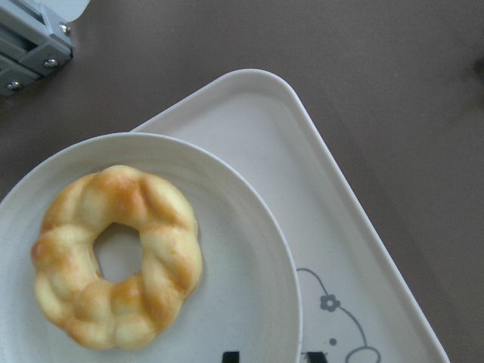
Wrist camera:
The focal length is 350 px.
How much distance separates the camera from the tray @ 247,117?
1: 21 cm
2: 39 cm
1: 21 cm
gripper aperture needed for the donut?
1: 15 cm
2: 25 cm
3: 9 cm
3: 9 cm
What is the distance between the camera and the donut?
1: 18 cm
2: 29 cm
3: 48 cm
1: 18 cm
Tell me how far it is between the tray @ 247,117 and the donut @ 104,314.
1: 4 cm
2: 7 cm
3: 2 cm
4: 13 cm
4: 13 cm
